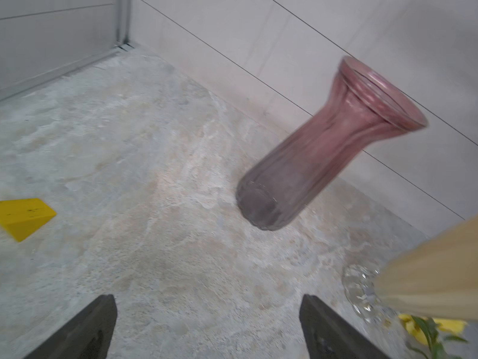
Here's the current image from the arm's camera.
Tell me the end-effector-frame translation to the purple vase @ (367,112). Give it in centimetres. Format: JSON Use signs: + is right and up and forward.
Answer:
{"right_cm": 14.0, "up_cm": 6.2, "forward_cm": 12.4}
